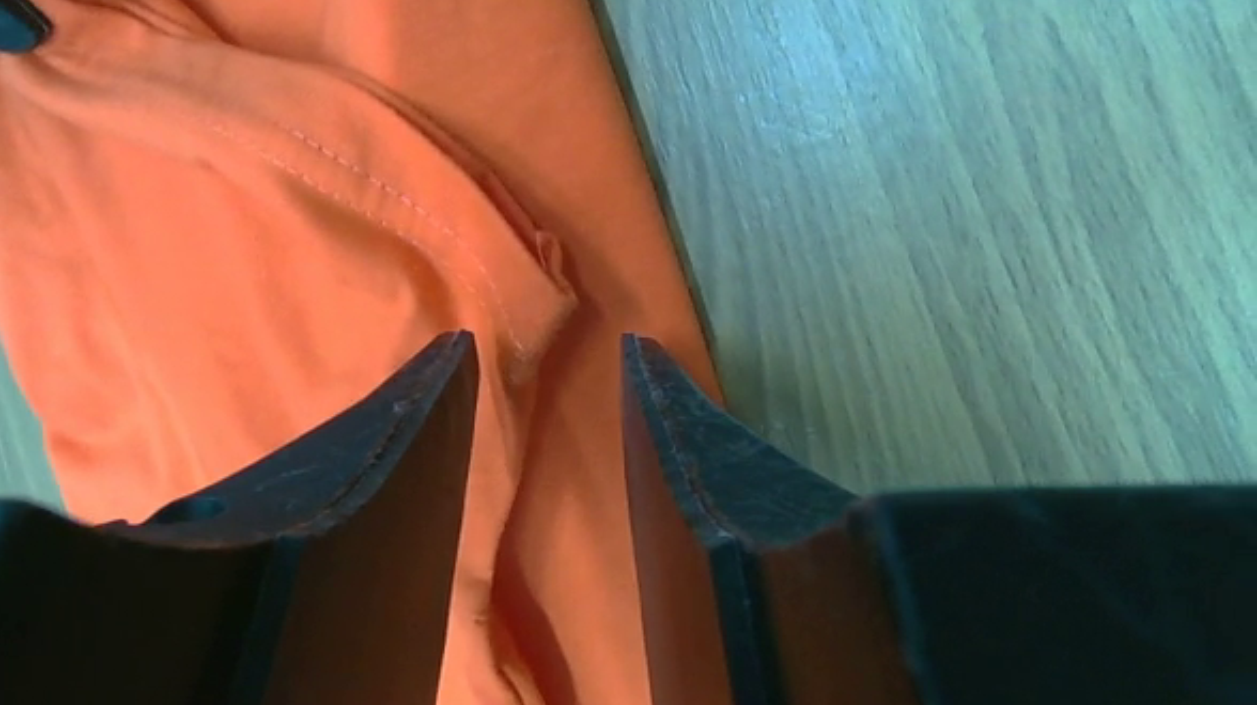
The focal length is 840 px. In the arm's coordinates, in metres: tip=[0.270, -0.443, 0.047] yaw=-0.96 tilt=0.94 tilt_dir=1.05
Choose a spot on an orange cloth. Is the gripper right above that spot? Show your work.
Orange cloth: pixel (219, 204)
Spot straight below the gripper: (553, 346)
Gap right in the image ≈ -0.099 m
Gap up in the image ≈ 0.026 m
Image right, in the arm's axes = (cos(yaw), sin(yaw)) = (cos(-0.96), sin(-0.96)) = (0.574, -0.819)
Image up, in the arm's axes = (-sin(yaw), cos(yaw)) = (0.819, 0.574)
Move = gap right * image right + gap up * image up = -0.099 * (0.574, -0.819) + 0.026 * (0.819, 0.574) = (-0.036, 0.096) m
Goal = tip + move = (0.270, -0.443) + (-0.036, 0.096) = (0.234, -0.347) m
Length of the move = sqrt((-0.036)^2 + 0.096^2) = 0.103 m
Lined up (within 0.02 m)? 0.103 >= 0.02, so no
